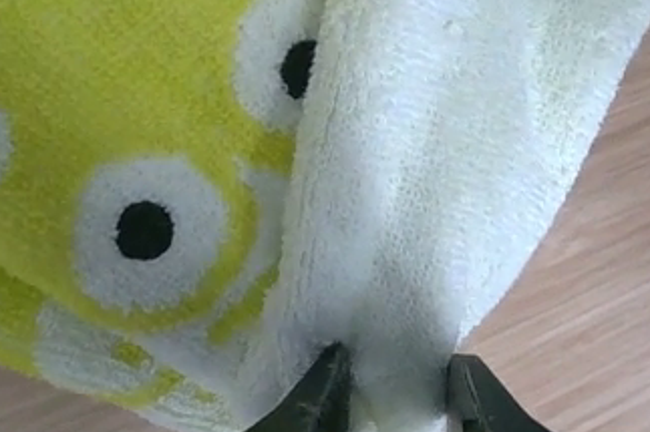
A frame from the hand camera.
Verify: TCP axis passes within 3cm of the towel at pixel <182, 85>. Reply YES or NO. NO
